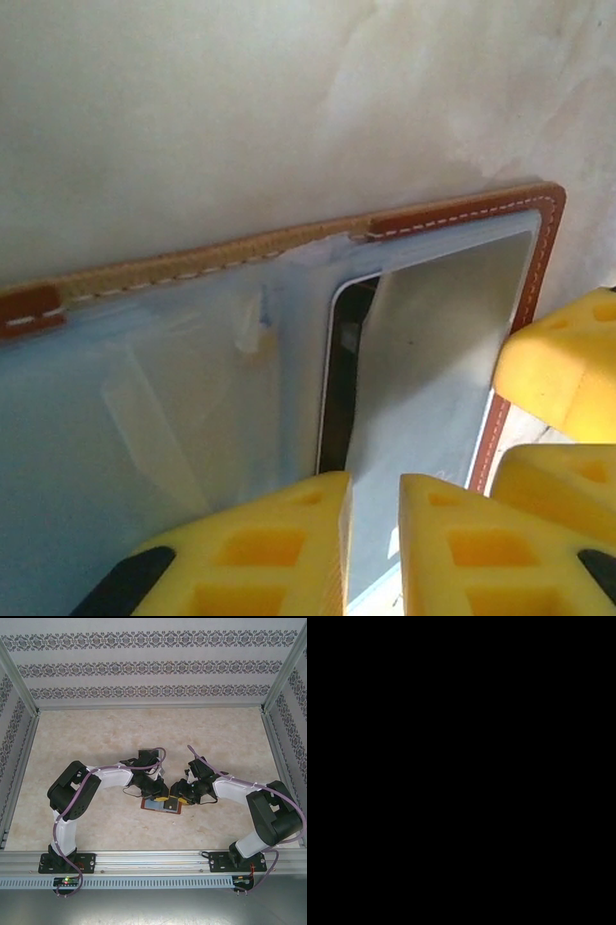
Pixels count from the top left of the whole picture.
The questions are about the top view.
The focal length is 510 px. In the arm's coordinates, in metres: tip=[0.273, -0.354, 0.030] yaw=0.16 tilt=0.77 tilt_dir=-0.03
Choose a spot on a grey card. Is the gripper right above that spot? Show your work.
Grey card: pixel (418, 348)
Going straight down, the gripper lands at: (352, 475)
Gap right in the picture ≈ 0.018 m
Gap up in the picture ≈ 0.021 m
Picture right, in the arm's axes = (cos(yaw), sin(yaw)) = (cos(0.16), sin(0.16)) = (0.987, 0.159)
Picture up, in the arm's axes = (-sin(yaw), cos(yaw)) = (-0.159, 0.987)
Move = gap right × picture right + gap up × picture up = 0.018 × (0.987, 0.159) + 0.021 × (-0.159, 0.987) = (0.014, 0.024) m
Goal = tip + move = (0.273, -0.354) + (0.014, 0.024) = (0.287, -0.330) m
Distance to move = √(0.014² + 0.024²) = 0.028 m
Lined up (within 0.02 m)? 0.028 ≥ 0.02, so no
